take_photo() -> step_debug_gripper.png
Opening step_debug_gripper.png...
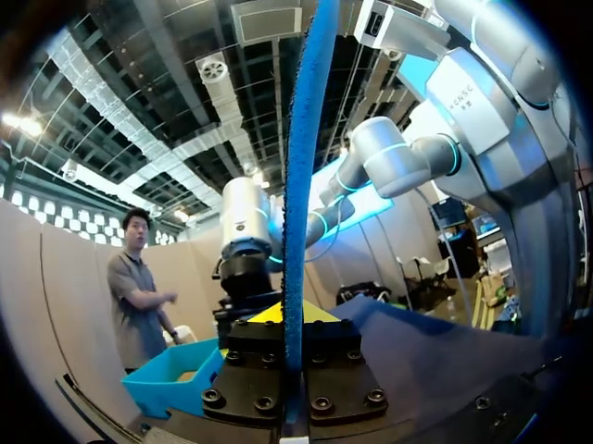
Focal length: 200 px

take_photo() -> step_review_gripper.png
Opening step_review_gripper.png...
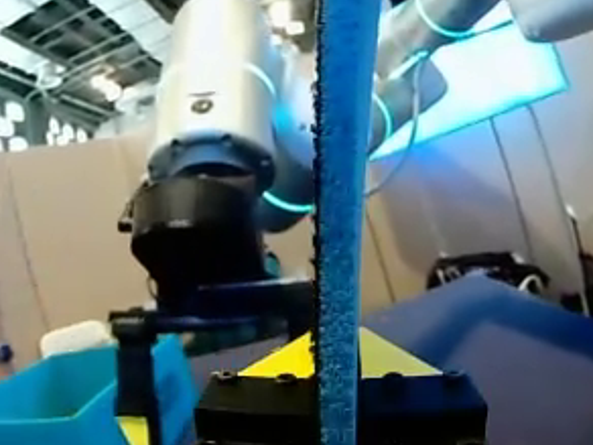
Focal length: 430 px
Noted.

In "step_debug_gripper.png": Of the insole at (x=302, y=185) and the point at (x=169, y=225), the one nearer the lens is the insole at (x=302, y=185).
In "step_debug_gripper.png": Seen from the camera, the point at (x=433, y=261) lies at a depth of 2.08 m.
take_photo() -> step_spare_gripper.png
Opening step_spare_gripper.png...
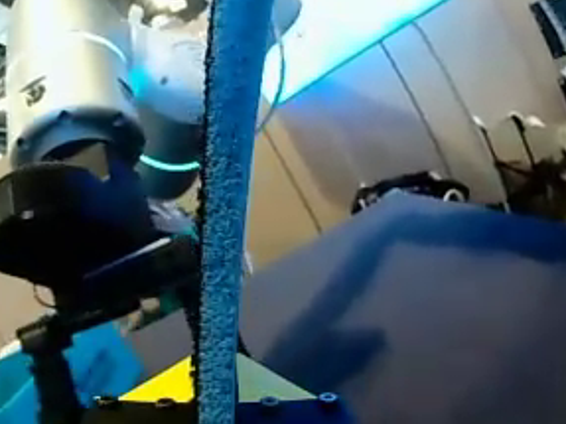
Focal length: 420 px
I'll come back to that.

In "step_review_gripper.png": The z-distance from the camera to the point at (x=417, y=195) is 2.19 m.
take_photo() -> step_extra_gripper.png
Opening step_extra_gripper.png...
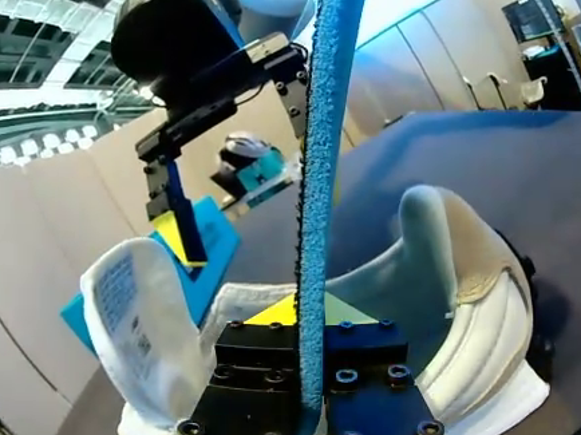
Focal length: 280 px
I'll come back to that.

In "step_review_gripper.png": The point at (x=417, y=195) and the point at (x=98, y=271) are 1.92 m apart.
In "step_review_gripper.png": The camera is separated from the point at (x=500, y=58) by 1.55 m.
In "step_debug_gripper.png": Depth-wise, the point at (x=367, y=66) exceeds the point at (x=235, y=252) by 3.28 m.
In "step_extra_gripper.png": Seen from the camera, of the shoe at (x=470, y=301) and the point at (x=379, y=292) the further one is the point at (x=379, y=292).
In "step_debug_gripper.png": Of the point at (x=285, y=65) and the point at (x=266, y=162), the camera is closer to the point at (x=285, y=65).
